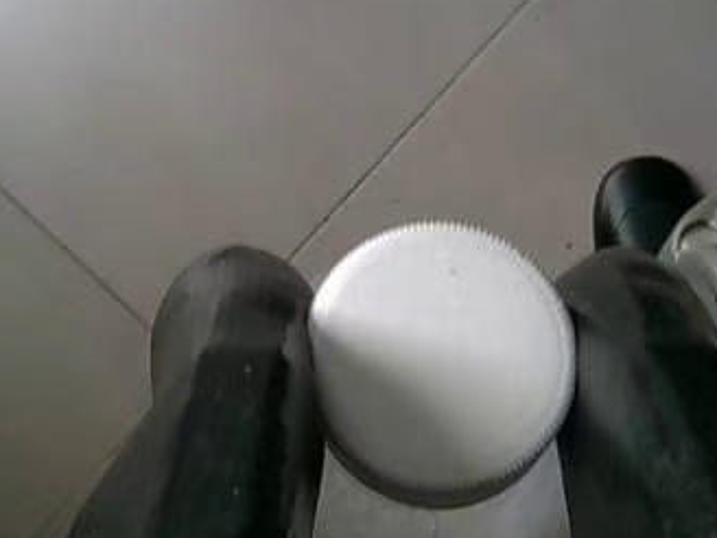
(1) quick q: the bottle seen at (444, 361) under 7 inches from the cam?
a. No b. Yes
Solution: b. Yes
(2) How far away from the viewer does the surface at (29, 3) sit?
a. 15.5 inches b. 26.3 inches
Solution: b. 26.3 inches
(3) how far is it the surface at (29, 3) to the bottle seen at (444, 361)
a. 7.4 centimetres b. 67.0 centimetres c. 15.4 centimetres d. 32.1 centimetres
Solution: b. 67.0 centimetres
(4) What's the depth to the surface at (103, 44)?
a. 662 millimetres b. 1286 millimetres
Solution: a. 662 millimetres
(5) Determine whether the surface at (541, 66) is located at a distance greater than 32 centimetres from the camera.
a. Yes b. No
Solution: a. Yes
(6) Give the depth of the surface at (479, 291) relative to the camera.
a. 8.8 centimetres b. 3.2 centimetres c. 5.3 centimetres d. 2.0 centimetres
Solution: a. 8.8 centimetres
